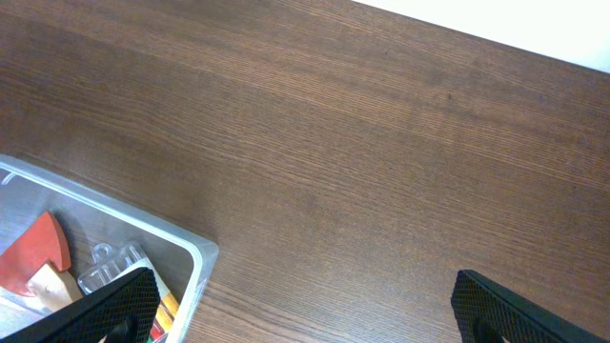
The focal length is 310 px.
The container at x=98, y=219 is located 14.7 inches from the end effector's fingertips.
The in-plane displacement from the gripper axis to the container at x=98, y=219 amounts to 9.8 inches to the left and 5.4 inches down.
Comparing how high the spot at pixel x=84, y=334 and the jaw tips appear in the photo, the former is lower.
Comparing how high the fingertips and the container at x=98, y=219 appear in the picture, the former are lower.
